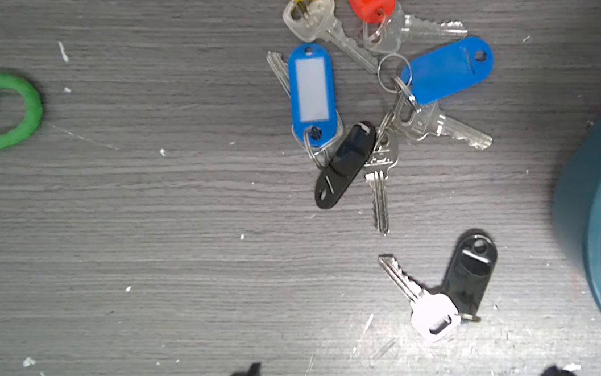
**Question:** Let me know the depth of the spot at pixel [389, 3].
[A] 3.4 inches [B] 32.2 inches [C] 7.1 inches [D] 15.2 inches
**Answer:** C

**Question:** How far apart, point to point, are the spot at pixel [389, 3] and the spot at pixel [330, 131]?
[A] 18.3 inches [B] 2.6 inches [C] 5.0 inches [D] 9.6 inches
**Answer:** B

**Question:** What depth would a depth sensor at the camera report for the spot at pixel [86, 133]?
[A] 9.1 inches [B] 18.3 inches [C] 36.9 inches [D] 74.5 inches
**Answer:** A

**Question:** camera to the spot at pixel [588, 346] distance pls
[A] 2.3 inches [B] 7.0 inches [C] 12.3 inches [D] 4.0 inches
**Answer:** B

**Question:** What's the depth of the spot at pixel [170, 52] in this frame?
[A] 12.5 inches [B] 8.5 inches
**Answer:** B

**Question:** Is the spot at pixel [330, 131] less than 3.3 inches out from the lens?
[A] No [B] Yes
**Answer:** A

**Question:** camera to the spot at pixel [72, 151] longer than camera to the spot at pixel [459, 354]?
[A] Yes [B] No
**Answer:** A

